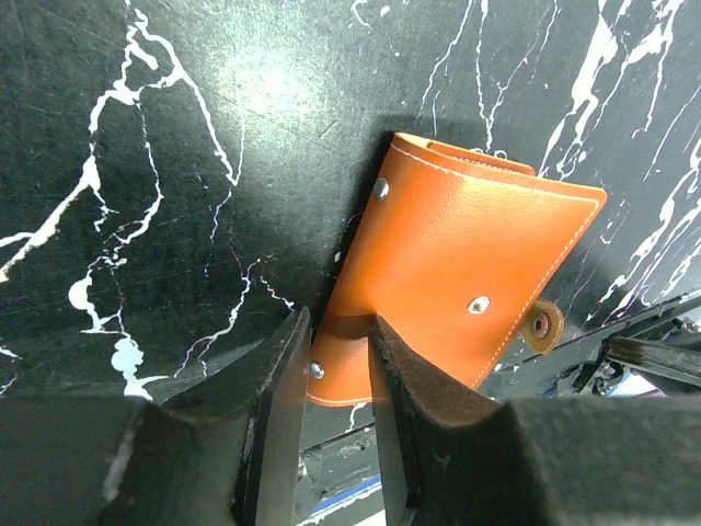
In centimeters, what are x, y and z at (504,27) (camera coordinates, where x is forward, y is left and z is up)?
(12.4, -4.7, 7.0)

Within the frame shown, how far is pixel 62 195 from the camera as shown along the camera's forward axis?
91 mm

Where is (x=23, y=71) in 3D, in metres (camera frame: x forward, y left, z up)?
(0.077, 0.058, 0.035)

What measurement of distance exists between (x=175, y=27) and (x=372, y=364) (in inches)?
3.80

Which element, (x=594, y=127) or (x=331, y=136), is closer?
(x=331, y=136)

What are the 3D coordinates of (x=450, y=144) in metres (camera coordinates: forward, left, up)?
(0.140, -0.035, 0.040)

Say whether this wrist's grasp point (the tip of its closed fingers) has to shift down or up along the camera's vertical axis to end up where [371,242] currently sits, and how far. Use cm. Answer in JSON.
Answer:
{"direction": "up", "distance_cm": 2.6}

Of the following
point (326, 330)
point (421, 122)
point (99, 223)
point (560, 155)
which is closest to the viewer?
point (99, 223)

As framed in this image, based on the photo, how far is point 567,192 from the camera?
13.1cm

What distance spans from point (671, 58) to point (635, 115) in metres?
0.024

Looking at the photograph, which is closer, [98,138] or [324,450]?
[98,138]

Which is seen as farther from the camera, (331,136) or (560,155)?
(560,155)

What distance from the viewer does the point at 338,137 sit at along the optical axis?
11.8 centimetres

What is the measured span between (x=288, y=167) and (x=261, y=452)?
0.074 meters

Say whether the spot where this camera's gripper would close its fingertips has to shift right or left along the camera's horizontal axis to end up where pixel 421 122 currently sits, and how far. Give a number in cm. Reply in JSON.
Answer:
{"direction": "right", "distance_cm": 2.5}

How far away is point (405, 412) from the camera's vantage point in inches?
2.87

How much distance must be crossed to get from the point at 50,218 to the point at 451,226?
0.102m

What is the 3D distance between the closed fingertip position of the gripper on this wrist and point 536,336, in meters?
0.080

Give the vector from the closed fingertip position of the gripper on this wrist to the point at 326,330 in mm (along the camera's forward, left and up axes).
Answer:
(4, 4, -4)

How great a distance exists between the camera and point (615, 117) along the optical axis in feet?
0.587

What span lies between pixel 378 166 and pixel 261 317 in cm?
6.2

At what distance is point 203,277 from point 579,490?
0.109 metres

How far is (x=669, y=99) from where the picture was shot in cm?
19.2

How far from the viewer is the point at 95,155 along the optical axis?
0.296ft

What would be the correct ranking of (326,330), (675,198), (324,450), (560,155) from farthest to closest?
1. (675,198)
2. (324,450)
3. (560,155)
4. (326,330)

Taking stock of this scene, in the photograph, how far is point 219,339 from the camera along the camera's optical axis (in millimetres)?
138

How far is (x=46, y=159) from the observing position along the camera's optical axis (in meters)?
0.086
